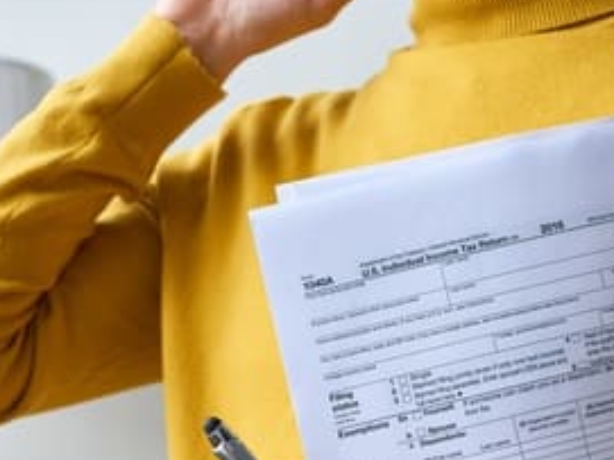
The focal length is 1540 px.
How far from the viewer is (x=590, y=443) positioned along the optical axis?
2.26 ft

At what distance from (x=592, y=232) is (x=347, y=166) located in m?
0.26

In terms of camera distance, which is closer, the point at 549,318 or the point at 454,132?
the point at 549,318

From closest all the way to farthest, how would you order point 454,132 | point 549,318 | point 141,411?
point 549,318, point 454,132, point 141,411

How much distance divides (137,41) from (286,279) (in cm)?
31

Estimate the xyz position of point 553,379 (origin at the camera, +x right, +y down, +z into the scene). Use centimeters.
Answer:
(11, 7, 69)

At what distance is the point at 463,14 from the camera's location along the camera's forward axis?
947 mm

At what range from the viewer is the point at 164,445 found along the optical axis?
189 centimetres

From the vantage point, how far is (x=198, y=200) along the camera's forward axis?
99cm

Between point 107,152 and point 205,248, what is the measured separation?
9cm

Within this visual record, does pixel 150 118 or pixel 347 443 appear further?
pixel 150 118

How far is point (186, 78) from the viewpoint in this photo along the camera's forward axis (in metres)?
0.96

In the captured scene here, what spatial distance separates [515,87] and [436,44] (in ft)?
0.33

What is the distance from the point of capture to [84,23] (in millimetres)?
2056

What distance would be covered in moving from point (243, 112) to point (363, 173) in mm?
304

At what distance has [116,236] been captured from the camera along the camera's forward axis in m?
1.01

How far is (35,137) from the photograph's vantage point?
0.95 m

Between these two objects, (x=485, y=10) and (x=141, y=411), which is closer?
(x=485, y=10)

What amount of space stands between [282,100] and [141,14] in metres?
1.05

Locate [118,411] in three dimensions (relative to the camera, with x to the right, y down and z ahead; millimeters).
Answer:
(-229, 221, 1914)

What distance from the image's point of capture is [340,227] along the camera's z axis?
0.70m

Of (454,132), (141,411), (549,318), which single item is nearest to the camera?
(549,318)

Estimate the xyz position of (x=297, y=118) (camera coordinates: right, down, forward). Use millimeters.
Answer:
(-6, -71, 988)
